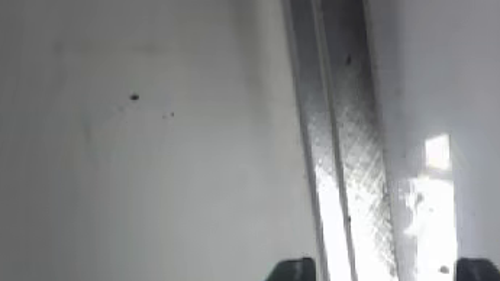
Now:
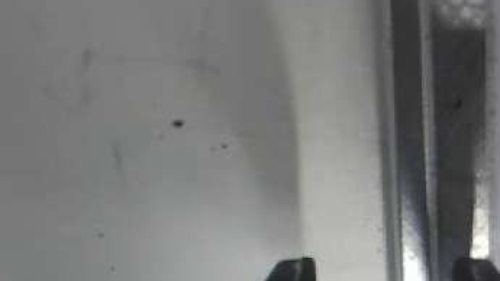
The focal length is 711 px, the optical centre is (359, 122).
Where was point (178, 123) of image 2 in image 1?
[134, 97]
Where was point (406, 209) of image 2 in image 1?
[323, 157]
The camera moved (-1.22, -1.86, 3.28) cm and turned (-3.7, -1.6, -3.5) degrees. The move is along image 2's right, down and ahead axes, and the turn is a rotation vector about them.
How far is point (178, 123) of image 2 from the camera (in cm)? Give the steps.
Same point in image 1: (134, 97)
Lens distortion: small
Without the rotation = (134, 97) rotated by (3.7, 1.6, 3.5) degrees = (158, 38)
Parallax in y = 38 - 123 = -85 px
Pixels from centre = 38 - 122 = -84 px
Depth = (focal length * move down - pixels from centre * move ahead) / parallax = (711 * (-1.86) - (-84) * 3.28) / (-85) = (-1322.46 - (-275.52)) / (-85) = -1046.94 / (-85) = 12.3 cm
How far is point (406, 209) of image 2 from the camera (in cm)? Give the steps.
Same point in image 1: (323, 157)
Lens distortion: small
Without the rotation = (323, 157) rotated by (3.7, 1.6, 3.5) degrees = (342, 109)
Parallax in y = 109 - 209 = -100 px
Pixels from centre = 109 - 122 = -13 px
Depth = (focal length * move down - pixels from centre * move ahead) / parallax = (711 * (-1.86) - (-13) * 3.28) / (-100) = (-1322.46 - (-42.64)) / (-100) = -1279.82 / (-100) = 12.8 cm
